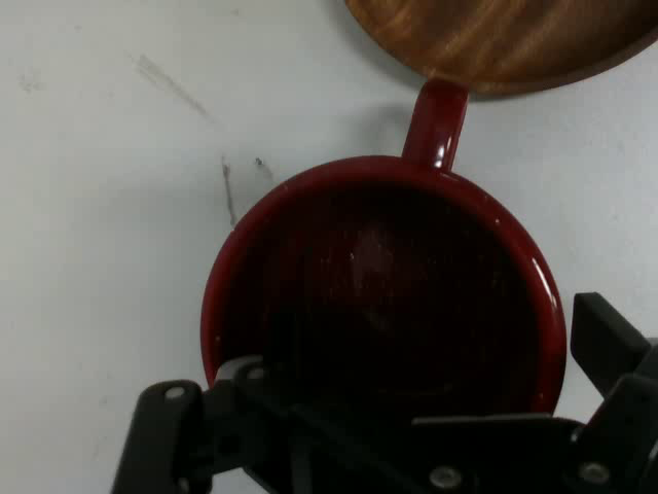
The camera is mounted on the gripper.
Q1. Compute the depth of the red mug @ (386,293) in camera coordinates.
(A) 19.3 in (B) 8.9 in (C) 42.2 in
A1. B

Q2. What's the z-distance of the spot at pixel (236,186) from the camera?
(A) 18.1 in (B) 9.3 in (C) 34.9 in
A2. B

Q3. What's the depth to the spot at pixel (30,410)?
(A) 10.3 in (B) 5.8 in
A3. A

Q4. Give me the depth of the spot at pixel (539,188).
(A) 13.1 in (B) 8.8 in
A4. B

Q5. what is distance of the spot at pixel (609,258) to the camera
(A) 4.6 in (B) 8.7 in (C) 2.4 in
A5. B

